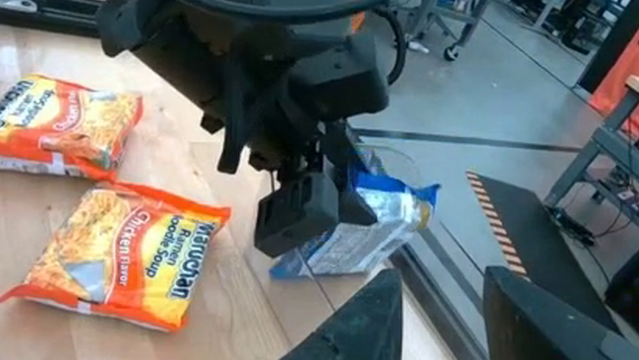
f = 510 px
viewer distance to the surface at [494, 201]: 246 centimetres
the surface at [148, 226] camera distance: 41 centimetres
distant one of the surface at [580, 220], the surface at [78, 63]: The surface at [580, 220]
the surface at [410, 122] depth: 283 centimetres
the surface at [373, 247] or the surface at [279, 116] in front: The surface at [279, 116]
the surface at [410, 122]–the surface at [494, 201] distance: 68 centimetres
